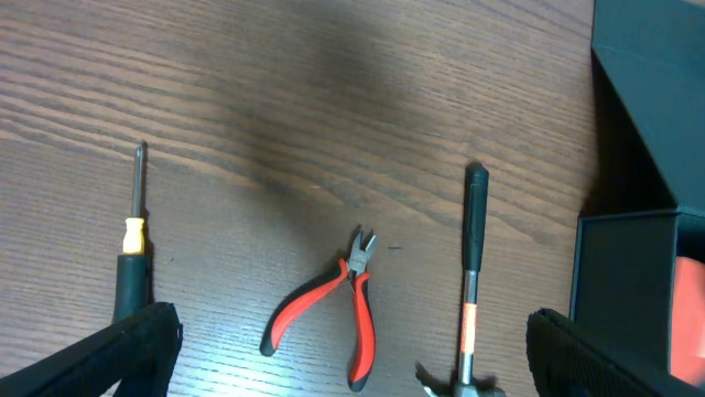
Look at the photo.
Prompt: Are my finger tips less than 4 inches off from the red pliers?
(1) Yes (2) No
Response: 2

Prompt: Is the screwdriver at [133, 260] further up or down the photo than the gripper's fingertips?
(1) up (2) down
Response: 1

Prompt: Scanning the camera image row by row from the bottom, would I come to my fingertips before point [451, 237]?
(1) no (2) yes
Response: 2

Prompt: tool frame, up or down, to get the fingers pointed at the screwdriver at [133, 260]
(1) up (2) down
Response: 2

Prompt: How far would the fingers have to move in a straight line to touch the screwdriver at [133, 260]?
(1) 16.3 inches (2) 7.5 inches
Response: 2

